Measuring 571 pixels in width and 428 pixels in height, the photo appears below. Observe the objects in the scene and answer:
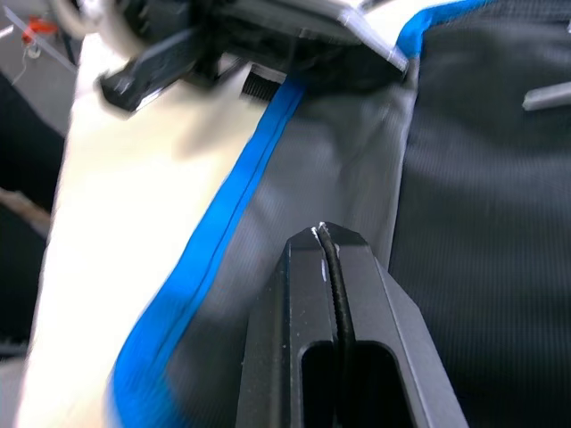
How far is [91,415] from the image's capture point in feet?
0.282

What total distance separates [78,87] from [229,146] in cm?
11.8

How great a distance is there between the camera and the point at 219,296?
0.309 ft

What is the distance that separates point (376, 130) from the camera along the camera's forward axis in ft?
0.407

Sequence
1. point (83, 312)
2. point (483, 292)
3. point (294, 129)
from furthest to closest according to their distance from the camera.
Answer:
point (294, 129), point (83, 312), point (483, 292)

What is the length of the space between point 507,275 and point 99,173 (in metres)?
0.150

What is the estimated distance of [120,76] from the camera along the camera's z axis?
0.362ft

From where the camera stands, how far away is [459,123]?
115mm

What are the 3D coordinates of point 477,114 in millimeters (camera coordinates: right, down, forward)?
(64, -32, 115)

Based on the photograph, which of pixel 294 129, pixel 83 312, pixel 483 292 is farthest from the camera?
pixel 294 129

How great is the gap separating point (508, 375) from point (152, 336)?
0.083 m

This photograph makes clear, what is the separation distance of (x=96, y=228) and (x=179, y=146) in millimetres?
45

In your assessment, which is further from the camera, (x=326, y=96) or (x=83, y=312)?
(x=326, y=96)

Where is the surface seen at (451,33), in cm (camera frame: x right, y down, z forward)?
(6.8, -7.2, 14.0)

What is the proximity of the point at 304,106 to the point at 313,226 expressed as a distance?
5.5cm

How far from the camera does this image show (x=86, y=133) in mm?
167

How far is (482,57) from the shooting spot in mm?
127

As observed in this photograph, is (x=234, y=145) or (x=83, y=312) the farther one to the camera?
(x=234, y=145)

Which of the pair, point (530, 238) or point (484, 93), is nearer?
point (530, 238)

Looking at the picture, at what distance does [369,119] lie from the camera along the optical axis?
12.8 centimetres

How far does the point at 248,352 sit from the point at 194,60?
119 mm

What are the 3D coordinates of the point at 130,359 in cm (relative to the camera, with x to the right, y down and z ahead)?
(-3.9, 3.8, 8.8)

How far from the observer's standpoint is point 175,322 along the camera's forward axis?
0.294 feet
